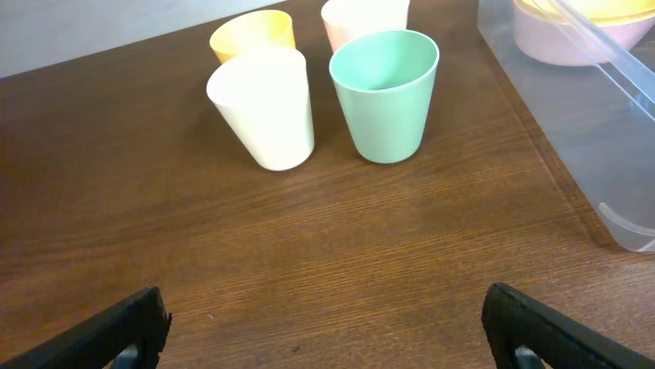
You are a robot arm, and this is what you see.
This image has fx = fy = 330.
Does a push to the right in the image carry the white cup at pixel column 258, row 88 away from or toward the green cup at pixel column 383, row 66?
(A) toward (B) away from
A
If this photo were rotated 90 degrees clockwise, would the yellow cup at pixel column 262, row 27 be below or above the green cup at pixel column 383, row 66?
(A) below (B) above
B
